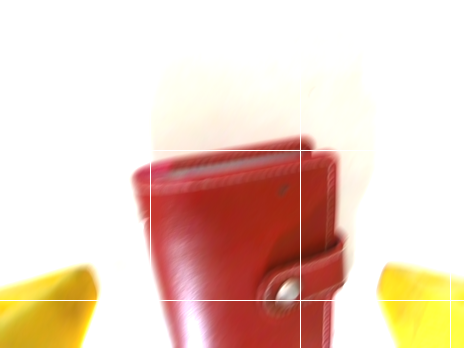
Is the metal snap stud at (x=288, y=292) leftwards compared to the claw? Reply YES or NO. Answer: NO
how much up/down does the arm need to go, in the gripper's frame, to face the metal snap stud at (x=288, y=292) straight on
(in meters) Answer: 0.018 metres down
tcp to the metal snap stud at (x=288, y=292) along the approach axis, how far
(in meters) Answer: 0.010 metres
